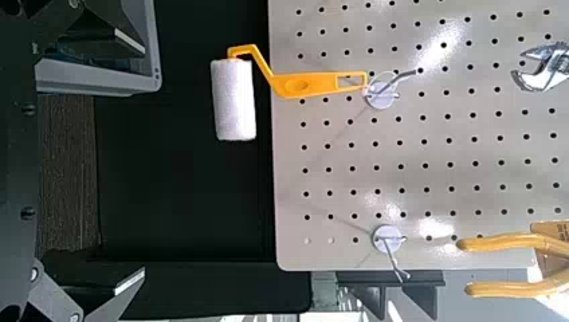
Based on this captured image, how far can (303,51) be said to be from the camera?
0.364 metres

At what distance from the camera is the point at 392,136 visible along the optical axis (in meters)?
0.350

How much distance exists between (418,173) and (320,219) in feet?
0.424

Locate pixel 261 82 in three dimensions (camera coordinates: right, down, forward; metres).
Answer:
(-0.036, -0.118, 0.425)

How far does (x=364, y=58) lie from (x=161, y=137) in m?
0.317

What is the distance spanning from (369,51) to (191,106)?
0.877ft

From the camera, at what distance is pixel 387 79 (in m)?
0.352

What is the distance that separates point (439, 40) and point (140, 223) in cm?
49.1

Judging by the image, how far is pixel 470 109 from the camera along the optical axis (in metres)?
0.341

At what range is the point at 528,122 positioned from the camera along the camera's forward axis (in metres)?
0.334

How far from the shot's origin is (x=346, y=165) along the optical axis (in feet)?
1.164

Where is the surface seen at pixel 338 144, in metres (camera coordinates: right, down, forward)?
(0.065, -0.023, 0.356)

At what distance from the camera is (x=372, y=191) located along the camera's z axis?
0.351 m

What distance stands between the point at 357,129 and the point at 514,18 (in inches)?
8.80

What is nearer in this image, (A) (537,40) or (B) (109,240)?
(A) (537,40)

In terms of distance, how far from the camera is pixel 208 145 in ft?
1.452

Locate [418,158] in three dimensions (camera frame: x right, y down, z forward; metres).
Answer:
(0.158, -0.005, 0.346)

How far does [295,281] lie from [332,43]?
1.109 feet

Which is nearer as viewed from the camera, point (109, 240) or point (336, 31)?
point (336, 31)

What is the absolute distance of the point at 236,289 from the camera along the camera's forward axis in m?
0.443

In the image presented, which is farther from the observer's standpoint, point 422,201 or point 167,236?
point 167,236
